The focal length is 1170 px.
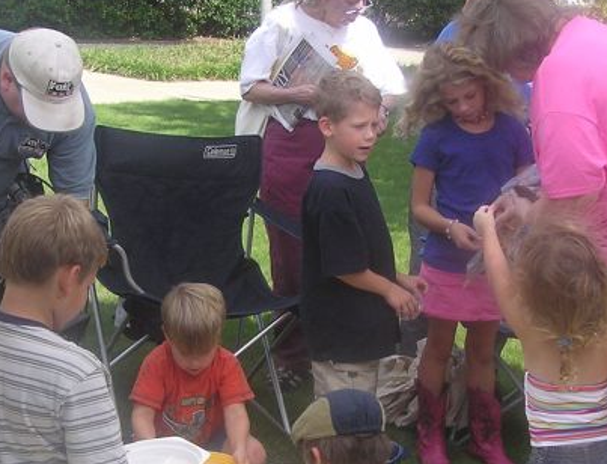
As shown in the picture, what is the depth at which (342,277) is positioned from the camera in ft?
13.0

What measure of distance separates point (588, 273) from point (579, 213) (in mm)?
317

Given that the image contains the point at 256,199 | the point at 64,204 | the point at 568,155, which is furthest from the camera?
the point at 256,199

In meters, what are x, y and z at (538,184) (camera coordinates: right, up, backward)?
(0.75, 0.15, -3.84)

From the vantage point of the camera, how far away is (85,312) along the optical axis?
428 cm

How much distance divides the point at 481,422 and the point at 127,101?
25.7 feet

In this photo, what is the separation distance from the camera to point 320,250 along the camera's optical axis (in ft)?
13.1

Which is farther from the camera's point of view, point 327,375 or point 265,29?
point 265,29

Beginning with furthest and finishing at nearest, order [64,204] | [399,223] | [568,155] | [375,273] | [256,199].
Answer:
1. [399,223]
2. [256,199]
3. [375,273]
4. [568,155]
5. [64,204]

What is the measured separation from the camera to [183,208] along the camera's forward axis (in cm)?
474

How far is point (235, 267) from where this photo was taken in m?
4.72

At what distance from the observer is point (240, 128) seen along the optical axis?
17.1 feet

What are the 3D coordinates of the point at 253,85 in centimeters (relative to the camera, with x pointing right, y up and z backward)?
(-21, 62, -499)

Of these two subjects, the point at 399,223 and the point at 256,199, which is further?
the point at 399,223

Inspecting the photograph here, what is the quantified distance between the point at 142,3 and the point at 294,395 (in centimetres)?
1404

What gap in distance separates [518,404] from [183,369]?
56.1 inches

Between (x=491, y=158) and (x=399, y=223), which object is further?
(x=399, y=223)

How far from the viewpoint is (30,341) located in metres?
2.47

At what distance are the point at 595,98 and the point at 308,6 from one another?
6.78 ft

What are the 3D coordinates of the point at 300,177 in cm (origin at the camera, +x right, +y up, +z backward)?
(-1, 23, -495)

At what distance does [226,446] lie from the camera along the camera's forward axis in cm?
403

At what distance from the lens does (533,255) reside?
303 centimetres

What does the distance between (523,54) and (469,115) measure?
2.90ft
